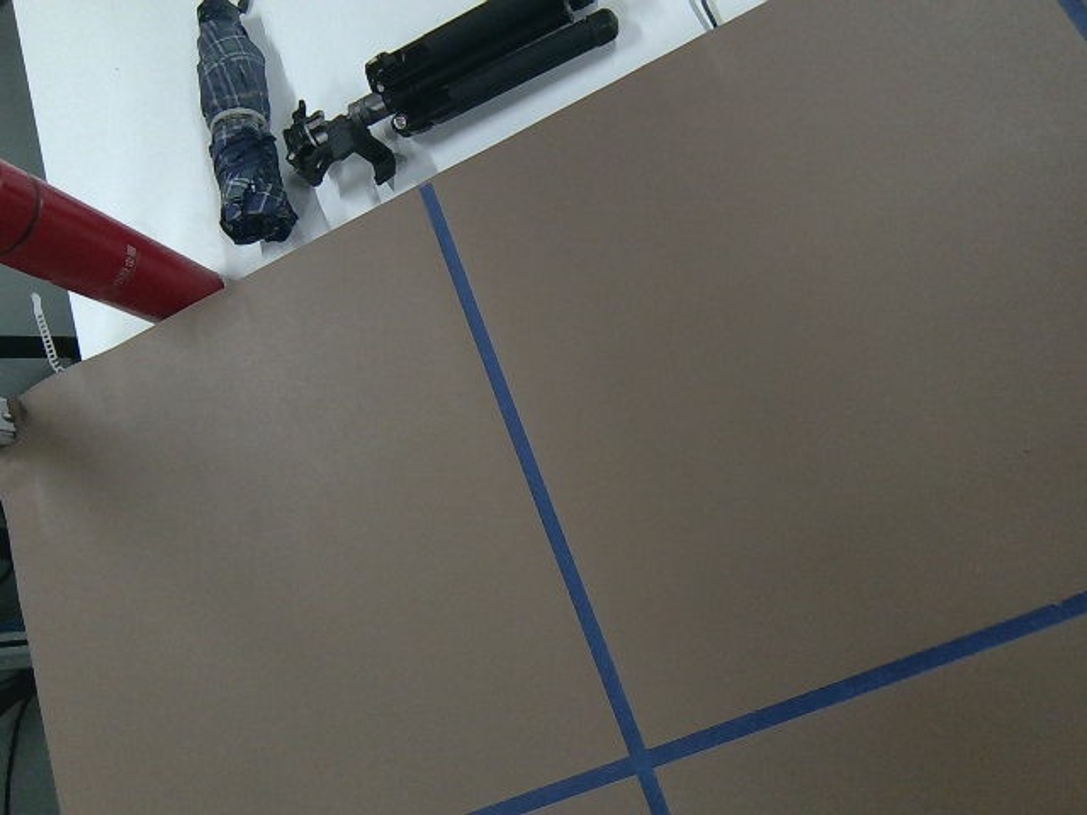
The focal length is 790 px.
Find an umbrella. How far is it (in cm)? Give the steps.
Location: (259, 213)
Edge pixels: (210, 126), (268, 116)
Size in pixels = √((268 − 210)² + (126 − 116)²) = 59 px
Actual size ≈ 5.0 cm
Depth = focal length × actual size / size in pixels = 790 × 5.0 / 59 = 66.9 cm
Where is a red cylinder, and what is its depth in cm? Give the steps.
Location: (61, 241)
Edge pixels: (78, 291), (114, 220)
Size in pixels = √((114 − 78)² + (291 − 220)²) = 80 px
Actual size ≈ 5.9 cm
Depth = focal length × actual size / size in pixels = 790 × 5.9 / 80 = 58.3 cm
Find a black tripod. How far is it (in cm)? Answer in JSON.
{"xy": [503, 43], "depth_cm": 63.2}
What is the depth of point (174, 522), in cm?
56.6
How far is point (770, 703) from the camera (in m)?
0.435
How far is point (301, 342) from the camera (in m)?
0.563
